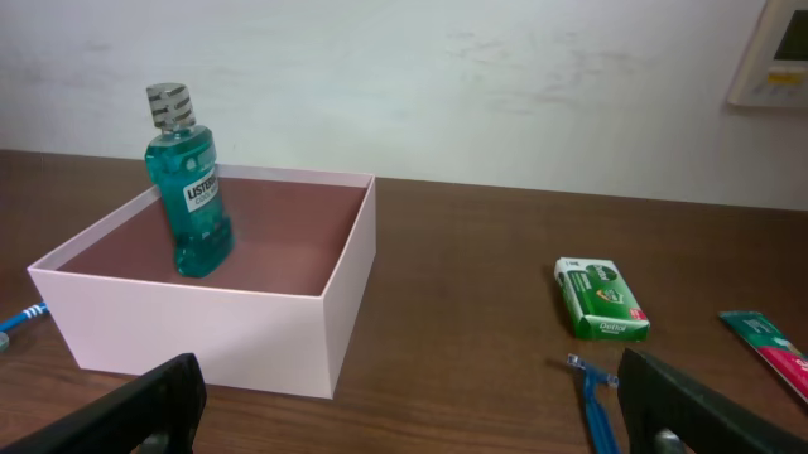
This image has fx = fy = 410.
Operator: How far does the hand need to go straight ahead to be even with the green packet @ column 604, row 309, in centimetres? Number only.
Robot: 20.9
Operator: How far does the hand need to go straight ahead to be even with the teal mouthwash bottle, in centimetres? Number only.
Robot: 26.2
Operator: Which direction and how far sideways to align the fingertips with the green packet @ column 604, row 309, in centimetres? Number only. Positive means left.
Robot: -16.8
